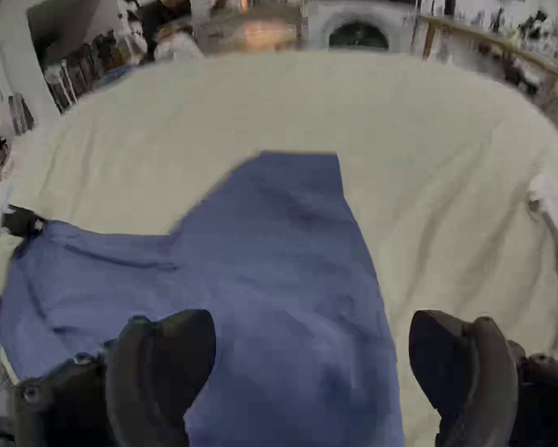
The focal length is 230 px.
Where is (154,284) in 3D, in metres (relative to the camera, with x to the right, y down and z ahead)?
(-0.128, 0.062, 0.210)

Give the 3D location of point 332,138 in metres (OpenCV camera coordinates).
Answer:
(0.075, -0.121, 0.303)

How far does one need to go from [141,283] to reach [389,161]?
323 millimetres

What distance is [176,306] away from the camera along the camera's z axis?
194 mm

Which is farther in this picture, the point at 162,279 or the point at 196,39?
the point at 196,39

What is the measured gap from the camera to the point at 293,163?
265 mm

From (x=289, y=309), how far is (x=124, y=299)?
0.18 m

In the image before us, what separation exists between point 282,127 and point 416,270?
0.894ft

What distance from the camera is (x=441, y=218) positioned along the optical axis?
0.20 m

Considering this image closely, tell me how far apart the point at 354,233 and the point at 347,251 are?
0.069 ft

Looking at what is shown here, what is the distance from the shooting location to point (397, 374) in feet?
0.45

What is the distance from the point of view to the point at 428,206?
215 mm

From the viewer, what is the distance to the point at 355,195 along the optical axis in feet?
0.79

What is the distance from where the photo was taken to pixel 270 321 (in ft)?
0.57

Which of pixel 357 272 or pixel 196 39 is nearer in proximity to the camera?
pixel 357 272

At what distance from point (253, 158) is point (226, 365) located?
0.772ft

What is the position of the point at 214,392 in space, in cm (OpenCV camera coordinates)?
(-5.5, 13.2, 14.7)

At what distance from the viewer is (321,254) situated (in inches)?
7.88

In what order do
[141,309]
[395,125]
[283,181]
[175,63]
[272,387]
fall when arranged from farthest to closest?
1. [175,63]
2. [395,125]
3. [283,181]
4. [141,309]
5. [272,387]

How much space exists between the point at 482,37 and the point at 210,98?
1427mm

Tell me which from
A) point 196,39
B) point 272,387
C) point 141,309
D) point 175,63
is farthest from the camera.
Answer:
point 196,39

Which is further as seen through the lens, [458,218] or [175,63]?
[175,63]

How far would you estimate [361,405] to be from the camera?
0.13 m
